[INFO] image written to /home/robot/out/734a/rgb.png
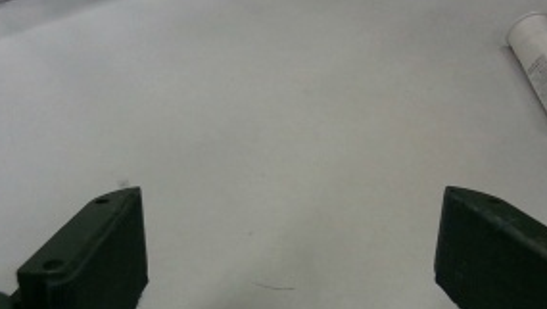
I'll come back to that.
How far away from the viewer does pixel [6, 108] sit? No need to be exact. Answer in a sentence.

The camera sees pixel [6, 108] at a depth of 18 cm.

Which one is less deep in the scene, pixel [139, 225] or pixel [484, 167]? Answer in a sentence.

Of pixel [139, 225] and pixel [484, 167], the shallower in depth is pixel [139, 225].

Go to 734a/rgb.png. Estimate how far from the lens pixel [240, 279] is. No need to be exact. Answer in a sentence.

Along the camera's viewing axis, pixel [240, 279] is 15 cm out.

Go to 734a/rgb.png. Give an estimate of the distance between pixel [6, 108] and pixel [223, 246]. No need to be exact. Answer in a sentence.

The actual distance between pixel [6, 108] and pixel [223, 246] is close to 11 cm.

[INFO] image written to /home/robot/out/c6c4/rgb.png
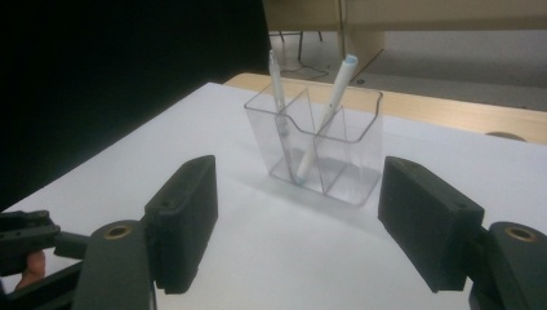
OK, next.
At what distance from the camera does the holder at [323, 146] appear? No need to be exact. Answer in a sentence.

The camera depth at the holder at [323, 146] is 26 cm.

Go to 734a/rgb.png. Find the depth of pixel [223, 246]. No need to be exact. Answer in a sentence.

By my estimate, pixel [223, 246] is 15 cm from the camera.

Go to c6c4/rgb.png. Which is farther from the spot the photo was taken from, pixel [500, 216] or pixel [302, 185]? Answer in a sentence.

Checking pixel [500, 216] against pixel [302, 185], the farther from the camera turns out to be pixel [302, 185].

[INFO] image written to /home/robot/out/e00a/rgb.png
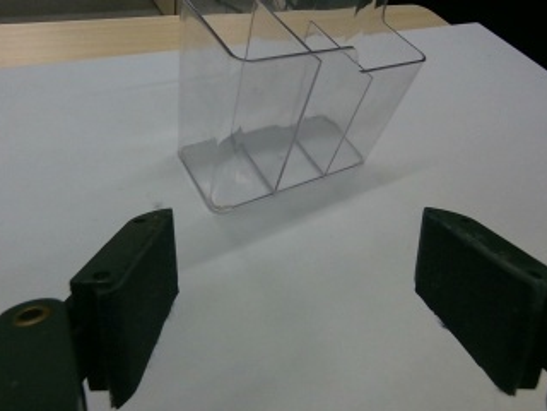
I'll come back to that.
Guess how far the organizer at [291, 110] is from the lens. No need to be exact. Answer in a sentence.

From the lens, the organizer at [291, 110] is about 18 cm away.

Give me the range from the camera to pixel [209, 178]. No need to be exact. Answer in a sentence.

Pixel [209, 178] is at a depth of 21 cm.

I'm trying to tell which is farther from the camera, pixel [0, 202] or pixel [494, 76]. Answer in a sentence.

Between pixel [494, 76] and pixel [0, 202], the one that lies farther from the camera is pixel [494, 76].

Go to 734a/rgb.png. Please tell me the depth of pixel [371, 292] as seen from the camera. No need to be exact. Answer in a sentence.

Pixel [371, 292] sits 15 cm from the camera.

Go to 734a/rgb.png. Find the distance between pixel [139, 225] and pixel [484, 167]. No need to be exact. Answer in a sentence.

Measured point to point, pixel [139, 225] and pixel [484, 167] are 18 cm apart.

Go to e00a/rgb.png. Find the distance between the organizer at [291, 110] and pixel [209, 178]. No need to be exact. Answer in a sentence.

A straight line from the organizer at [291, 110] to pixel [209, 178] would be 6 cm long.

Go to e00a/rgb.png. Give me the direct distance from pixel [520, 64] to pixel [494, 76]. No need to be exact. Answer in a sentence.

A string stretched from pixel [520, 64] to pixel [494, 76] would measure 7 cm.

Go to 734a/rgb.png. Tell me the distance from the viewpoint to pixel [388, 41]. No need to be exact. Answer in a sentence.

The depth of pixel [388, 41] is 27 cm.

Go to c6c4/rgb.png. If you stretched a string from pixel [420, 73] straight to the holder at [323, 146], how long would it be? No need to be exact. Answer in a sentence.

Pixel [420, 73] and the holder at [323, 146] sit about 183 cm from each other.

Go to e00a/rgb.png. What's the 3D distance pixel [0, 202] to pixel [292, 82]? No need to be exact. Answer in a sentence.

Measured in 3D, the distance from pixel [0, 202] to pixel [292, 82] is 17 cm.

